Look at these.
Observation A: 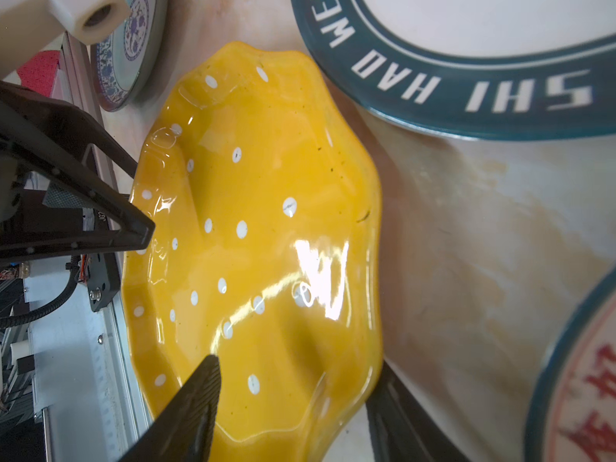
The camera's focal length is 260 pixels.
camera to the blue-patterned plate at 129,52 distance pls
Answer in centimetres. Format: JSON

{"value_cm": 22.8}

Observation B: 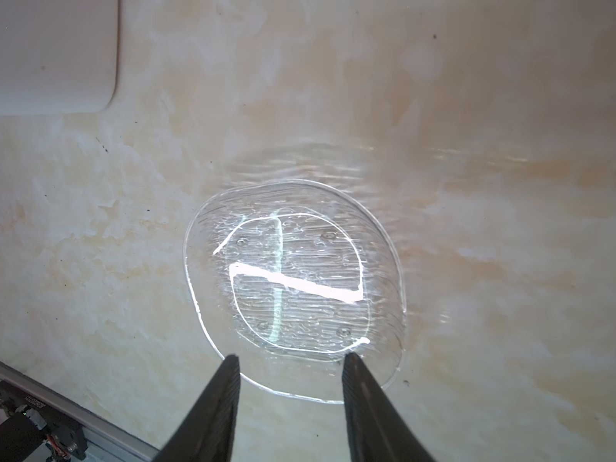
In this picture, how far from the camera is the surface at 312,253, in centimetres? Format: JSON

{"value_cm": 17.0}

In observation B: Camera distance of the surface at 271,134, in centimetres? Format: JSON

{"value_cm": 15.1}

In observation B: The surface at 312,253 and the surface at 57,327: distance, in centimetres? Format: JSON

{"value_cm": 35.5}

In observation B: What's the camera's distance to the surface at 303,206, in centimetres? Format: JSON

{"value_cm": 16.1}

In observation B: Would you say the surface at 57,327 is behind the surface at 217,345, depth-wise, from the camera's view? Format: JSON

{"value": true}

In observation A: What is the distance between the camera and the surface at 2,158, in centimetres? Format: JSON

{"value_cm": 9.3}

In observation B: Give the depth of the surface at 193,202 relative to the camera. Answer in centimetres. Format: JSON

{"value_cm": 18.4}

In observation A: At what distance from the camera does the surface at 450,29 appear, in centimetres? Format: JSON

{"value_cm": 8.9}

